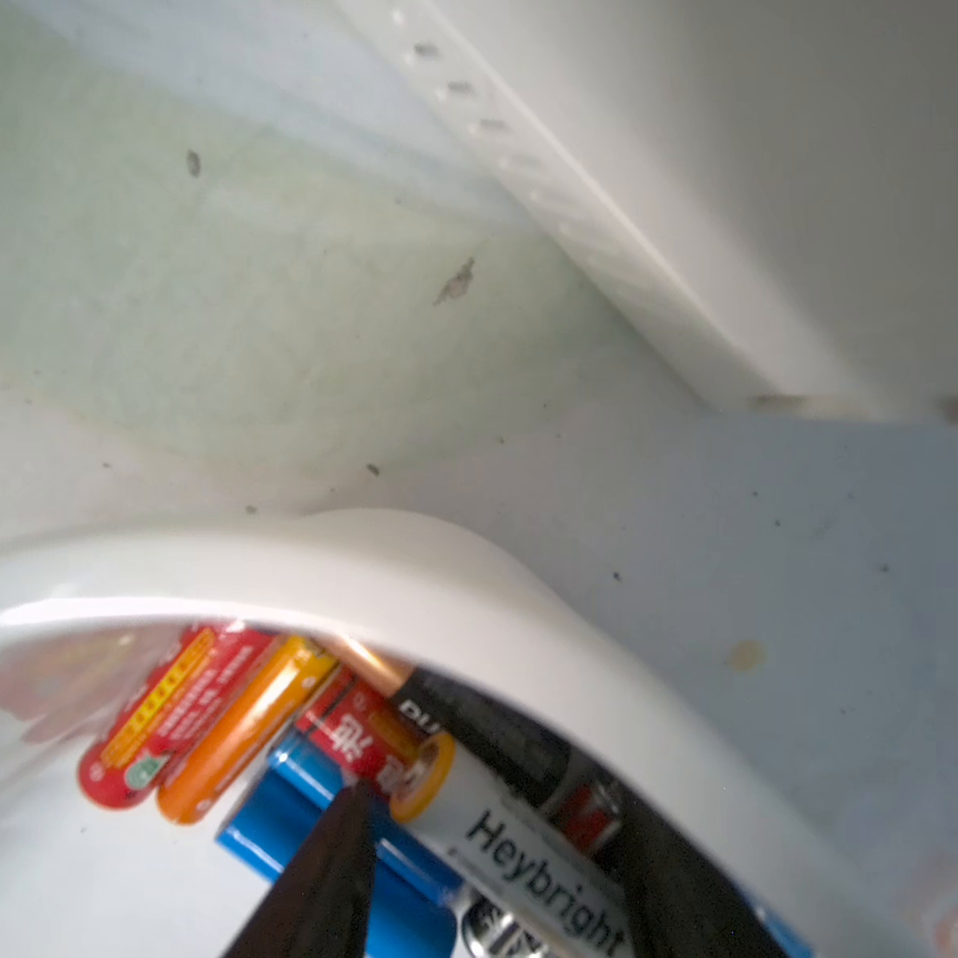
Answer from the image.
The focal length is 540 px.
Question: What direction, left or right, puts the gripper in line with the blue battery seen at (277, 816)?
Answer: Left

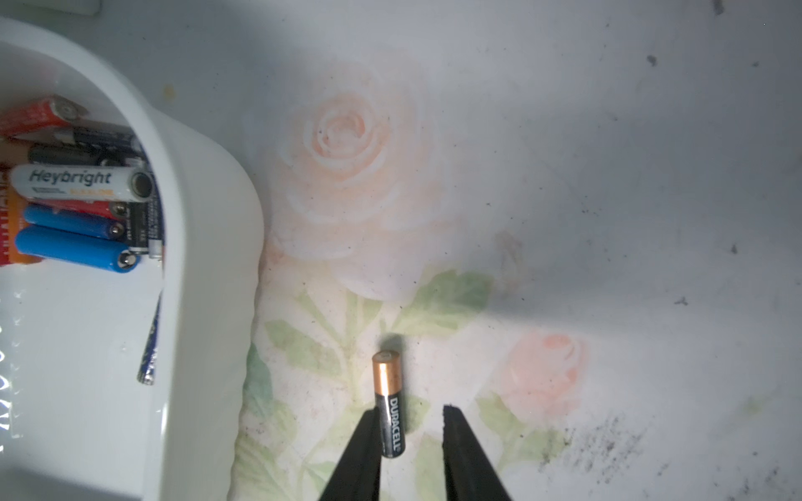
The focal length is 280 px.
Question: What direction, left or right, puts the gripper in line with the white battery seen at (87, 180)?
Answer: Left

